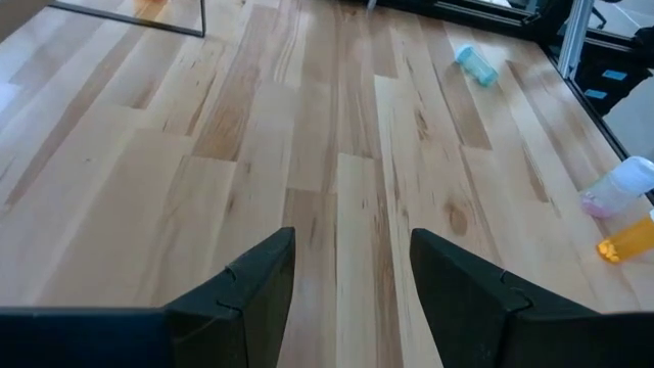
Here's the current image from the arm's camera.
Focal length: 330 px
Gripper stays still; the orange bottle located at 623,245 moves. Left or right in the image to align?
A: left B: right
A
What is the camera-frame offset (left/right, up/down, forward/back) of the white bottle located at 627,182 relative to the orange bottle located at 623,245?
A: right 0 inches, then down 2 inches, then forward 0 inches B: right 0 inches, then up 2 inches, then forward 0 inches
B
